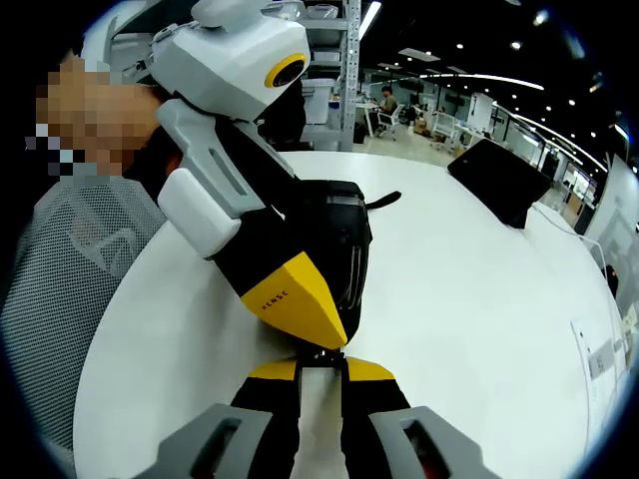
Depth estimate for the black bag at pixel (334, 240), please. Answer in centimetres.

9.4 cm

Could you estimate how far the point at (203, 108) is from the camera (centimetres)?

6.6 cm

depth from camera for the point at (383, 139)
Answer in centimetres.

364.0 cm

The point at (212, 167) — depth (centimetres)?

6.4 cm

